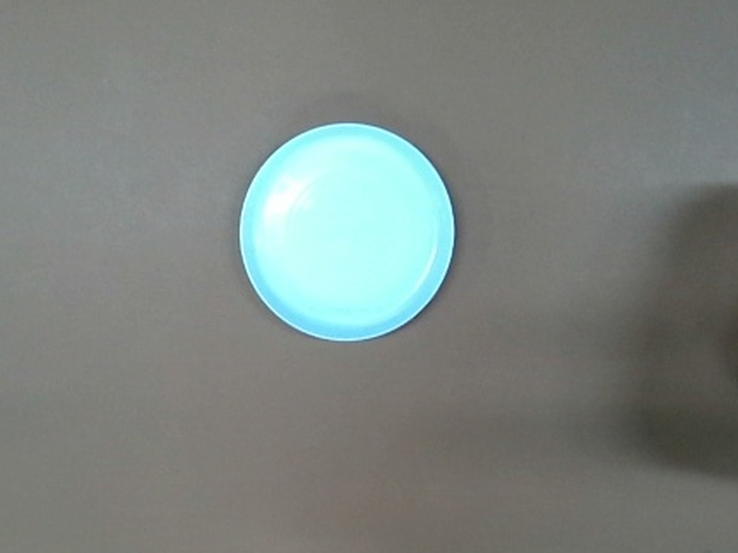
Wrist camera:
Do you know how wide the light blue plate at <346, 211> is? 186 millimetres
